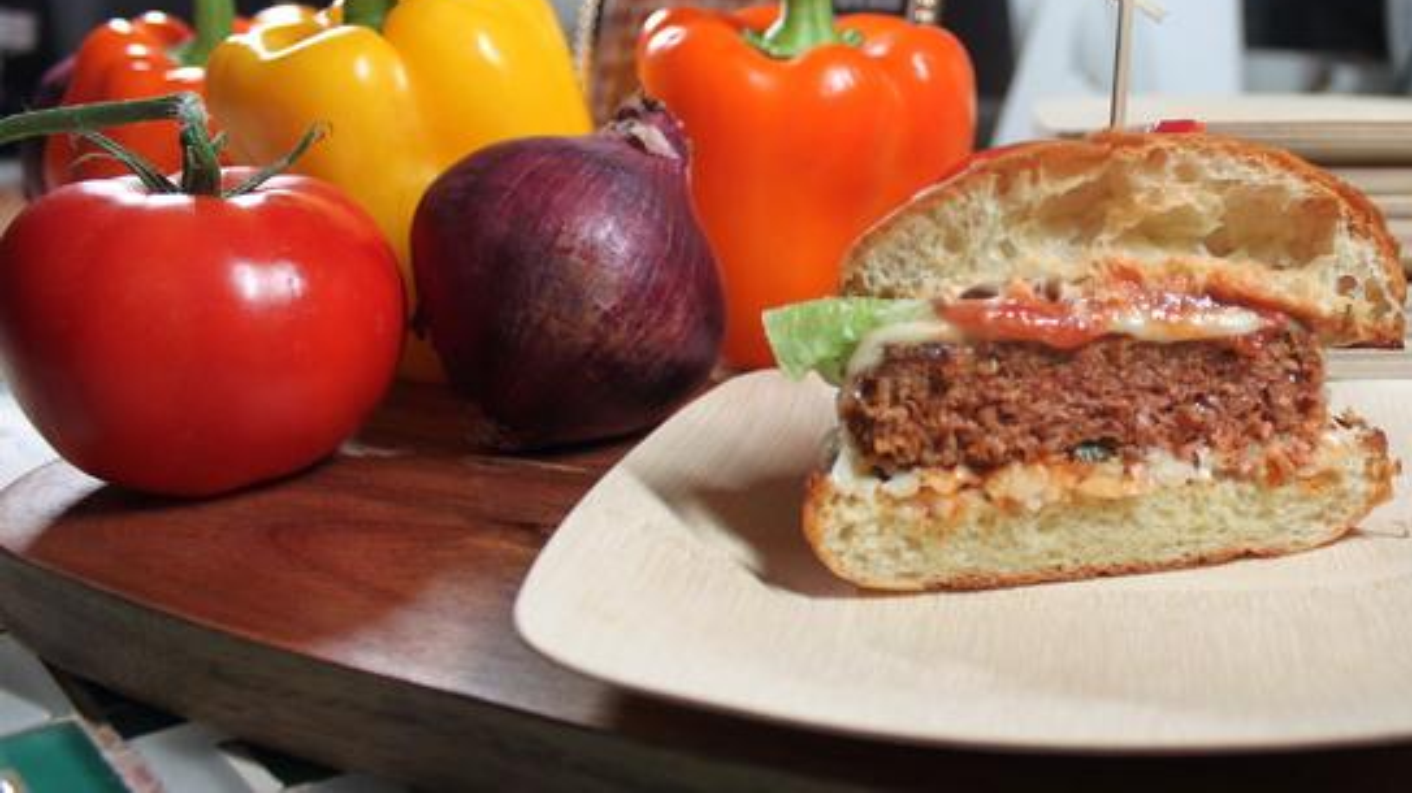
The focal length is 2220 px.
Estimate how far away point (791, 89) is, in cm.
54.4
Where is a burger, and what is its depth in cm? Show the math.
Location: (1098, 367)
Edges: (833, 435), (1400, 289)
Size in pixels = √((1400 - 833)² + (435 - 289)²) = 585 px
Real size ≈ 10.8 cm
Distance = focal length × real size / size in pixels = 2220 × 10.8 / 585 = 41.0 cm
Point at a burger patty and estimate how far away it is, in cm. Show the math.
Location: (1090, 399)
Edges: (841, 409), (1319, 393)
Size in pixels = √((1319 - 841)² + (409 - 393)²) = 478 px
Real size ≈ 8.8 cm
Distance = focal length × real size / size in pixels = 2220 × 8.8 / 478 = 40.9 cm
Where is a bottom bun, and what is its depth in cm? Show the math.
Location: (1090, 523)
Edges: (815, 549), (1387, 497)
Size in pixels = √((1387 - 815)² + (549 - 497)²) = 574 px
Real size ≈ 10.5 cm
Distance = focal length × real size / size in pixels = 2220 × 10.5 / 574 = 40.6 cm
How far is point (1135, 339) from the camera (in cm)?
40.9
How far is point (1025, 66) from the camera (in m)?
0.94
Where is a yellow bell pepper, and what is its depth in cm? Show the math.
Location: (401, 76)
Edges: (230, 133), (552, 24)
Size in pixels = √((552 - 230)² + (133 - 24)²) = 340 px
Real size ≈ 8.2 cm
Distance = focal length × real size / size in pixels = 2220 × 8.2 / 340 = 53.5 cm
